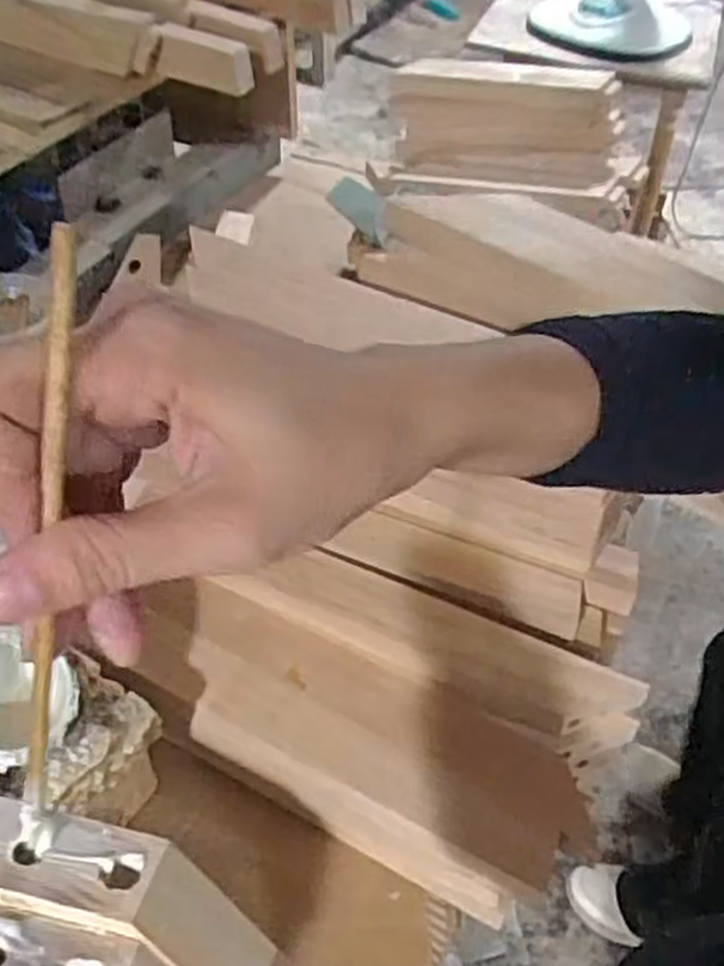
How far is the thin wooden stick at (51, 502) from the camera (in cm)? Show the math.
Edge pixels: (63, 222), (34, 861)
Physical size ≈ 15.7 cm
Size in the image = √((63 − 34)² + (861 − 222)²) = 640 px
Focal length ≈ 900 px
Distance = focal length × physical size / size in the image = 900 × 15.7 / 640 = 22.1 cm
